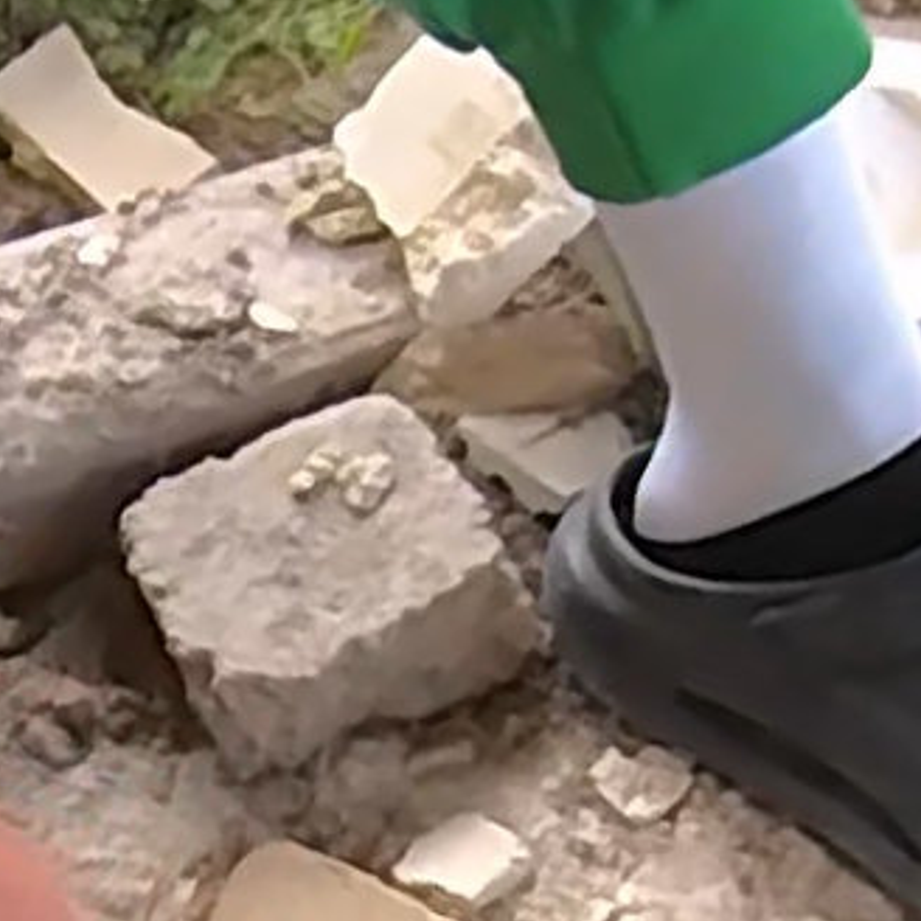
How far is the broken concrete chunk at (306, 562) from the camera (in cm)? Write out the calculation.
Edge pixels: (169, 656), (491, 508)
True span ≈ 11.6 cm
Span in the image = √((491 - 169)² + (656 - 508)²) = 354 px
Focal length ≈ 1830 px
Distance = focal length × true span / span in the image = 1830 × 11.6 / 354 = 60.0 cm
